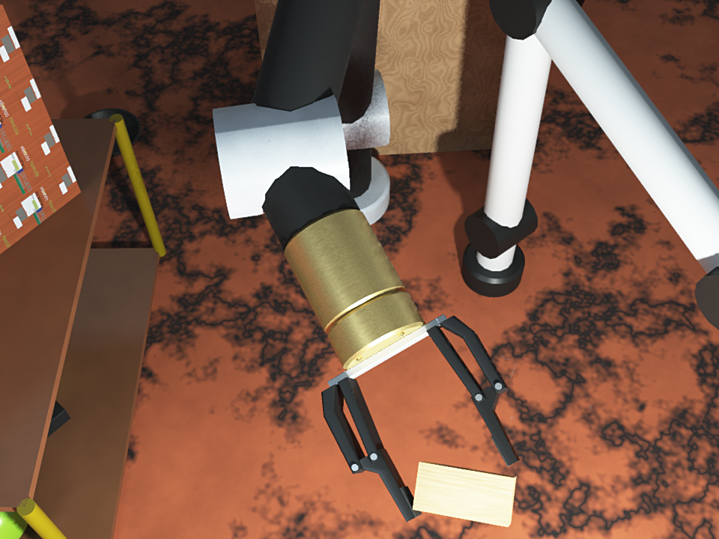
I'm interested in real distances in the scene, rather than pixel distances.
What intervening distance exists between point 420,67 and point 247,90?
0.296 m

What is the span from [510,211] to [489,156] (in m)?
0.249

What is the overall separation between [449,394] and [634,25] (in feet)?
2.244

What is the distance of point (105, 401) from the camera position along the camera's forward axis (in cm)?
88.3

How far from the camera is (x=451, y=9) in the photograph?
36.25 inches

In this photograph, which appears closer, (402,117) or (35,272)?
(35,272)

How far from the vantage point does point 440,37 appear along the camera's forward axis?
95.1 centimetres

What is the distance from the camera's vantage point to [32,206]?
2.408 ft

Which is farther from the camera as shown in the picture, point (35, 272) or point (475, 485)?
point (35, 272)

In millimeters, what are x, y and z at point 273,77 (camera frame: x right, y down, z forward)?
(-63, -142, 622)

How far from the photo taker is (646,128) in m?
0.621

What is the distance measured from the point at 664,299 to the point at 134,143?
68.0cm

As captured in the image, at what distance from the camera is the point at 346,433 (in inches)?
22.93

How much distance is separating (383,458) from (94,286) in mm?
522

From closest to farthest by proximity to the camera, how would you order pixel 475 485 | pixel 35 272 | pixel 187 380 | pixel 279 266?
pixel 475 485
pixel 35 272
pixel 187 380
pixel 279 266

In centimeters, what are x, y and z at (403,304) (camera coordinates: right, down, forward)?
(3.0, 2.4, 58.1)

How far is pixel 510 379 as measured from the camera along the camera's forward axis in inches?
35.56

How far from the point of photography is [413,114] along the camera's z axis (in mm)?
1044

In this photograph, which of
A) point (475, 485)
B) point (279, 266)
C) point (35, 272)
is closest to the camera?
point (475, 485)

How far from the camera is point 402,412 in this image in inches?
34.73

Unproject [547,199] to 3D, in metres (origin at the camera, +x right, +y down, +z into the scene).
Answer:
(0.234, -0.087, 1.051)

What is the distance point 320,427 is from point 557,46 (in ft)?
1.463
